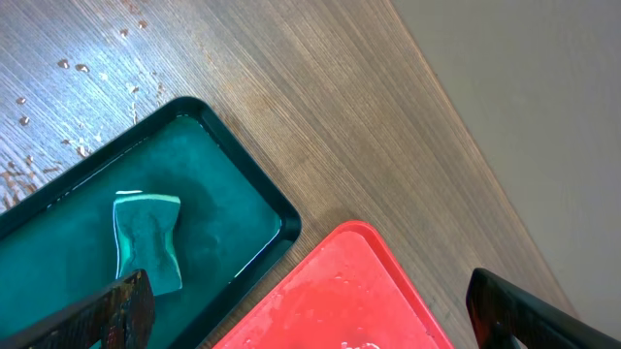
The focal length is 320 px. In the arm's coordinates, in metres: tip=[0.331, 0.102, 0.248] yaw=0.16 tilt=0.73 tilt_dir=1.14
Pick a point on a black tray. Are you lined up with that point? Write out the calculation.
Black tray: at (186, 107)
Spot straight below the gripper: (197, 236)
Gap right in the image ~ -0.019 m
Gap up in the image ~ 0.131 m
Image right, in the arm's axes = (cos(yaw), sin(yaw)) = (cos(0.16), sin(0.16)) = (0.987, 0.159)
Image up, in the arm's axes = (-sin(yaw), cos(yaw)) = (-0.159, 0.987)
Move = gap right * image right + gap up * image up = -0.019 * (0.987, 0.159) + 0.131 * (-0.159, 0.987) = (-0.040, 0.126) m
New position = tip + move = (0.331, 0.102) + (-0.040, 0.126) = (0.291, 0.228) m
Length of the move = sqrt((-0.040)**2 + 0.126**2) = 0.132 m
Lined up (within 0.02 m)? 0.132 >= 0.02, so no
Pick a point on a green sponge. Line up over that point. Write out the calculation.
Green sponge: at (146, 214)
Spot straight below the gripper: (197, 236)
Gap right in the image ~ -0.049 m
Gap up in the image ~ 0.022 m
Image right, in the arm's axes = (cos(yaw), sin(yaw)) = (cos(0.16), sin(0.16)) = (0.987, 0.159)
Image up, in the arm's axes = (-sin(yaw), cos(yaw)) = (-0.159, 0.987)
Move = gap right * image right + gap up * image up = -0.049 * (0.987, 0.159) + 0.022 * (-0.159, 0.987) = (-0.052, 0.014) m
New position = tip + move = (0.331, 0.102) + (-0.052, 0.014) = (0.279, 0.116) m
Length of the move = sqrt((-0.052)**2 + 0.014**2) = 0.054 m
Already lined up (within 0.02 m)? 0.054 >= 0.02, so no
